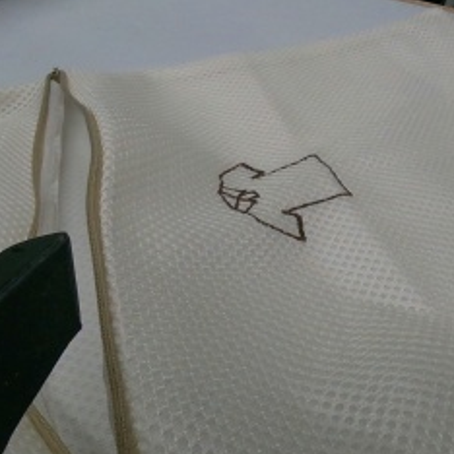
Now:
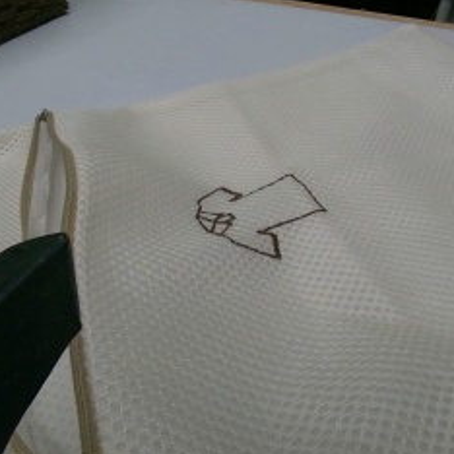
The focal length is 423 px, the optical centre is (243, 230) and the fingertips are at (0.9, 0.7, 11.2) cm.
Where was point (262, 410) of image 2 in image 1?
[293, 396]
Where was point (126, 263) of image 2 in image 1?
[152, 236]
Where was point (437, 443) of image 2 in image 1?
out of view
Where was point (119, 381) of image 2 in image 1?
[150, 360]
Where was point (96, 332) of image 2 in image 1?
[125, 307]
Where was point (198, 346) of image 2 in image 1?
[227, 327]
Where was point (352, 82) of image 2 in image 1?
[376, 64]
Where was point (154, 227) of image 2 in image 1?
[178, 200]
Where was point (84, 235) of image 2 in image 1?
[110, 203]
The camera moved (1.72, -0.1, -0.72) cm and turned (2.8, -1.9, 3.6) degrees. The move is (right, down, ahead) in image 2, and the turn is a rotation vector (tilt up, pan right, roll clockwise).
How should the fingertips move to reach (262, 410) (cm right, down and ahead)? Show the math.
Same point in image 1: (293, 396)
Lens distortion: small
With the camera's turn undone = (293, 396) rotated by (-2.8, 1.9, -3.6) degrees = (320, 417)
Shift in x = 320 − 262 = 58 px
Pixels from centre = 320 − 243 = 77 px
Depth = (focal length × move right − pixels from centre × move ahead) ÷ shift = (423 × 1.72 − 77 × (-0.72)) ÷ 58 = (727.56 − (-55.44)) ÷ 58 = 783 ÷ 58 = 13.5 cm
Right of the camera = (x − centre x) × depth ÷ focal length = (262 − 243) × 13.5 ÷ 423 = 0.6 cm
Down from the camera = (y − centre y) × depth ÷ focal length = (410 − 230) × 13.5 ÷ 423 = 5.7 cm
From the fingertips = (right, down, depth) − fingertips = (0.6, 5.7, 13.5) − (0.9, 0.7, 11.2) = (-0.3, 5.0, 2.3) cm
Between the fingers? no
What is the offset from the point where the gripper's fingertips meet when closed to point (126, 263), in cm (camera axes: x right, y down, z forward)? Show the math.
Same point in image 1: (152, 236)
Lens distortion: small
With the camera's turn undone = (152, 236) rotated by (-2.8, 1.9, -3.6) degrees = (168, 262)
Shift in x = 168 − 126 = 42 px
Pixels from centre = 168 − 243 = -75 px
Depth = (focal length × move right − pixels from centre × move ahead) ÷ shift = (423 × 1.72 − (-75) × (-0.72)) ÷ 42 = (727.56 − 54) ÷ 42 = 673.56 ÷ 42 = 16.0 cm
Right of the camera = (x − centre x) × depth ÷ focal length = (126 − 243) × 16.0 ÷ 423 = -4.4 cm
Down from the camera = (y − centre y) × depth ÷ focal length = (263 − 230) × 16.0 ÷ 423 = 1.2 cm
From the fingertips = (right, down, depth) − fingertips = (-4.4, 1.2, 16.0) − (0.9, 0.7, 11.2) = (-5.3, 0.5, 4.8) cm
Between the fingers? no
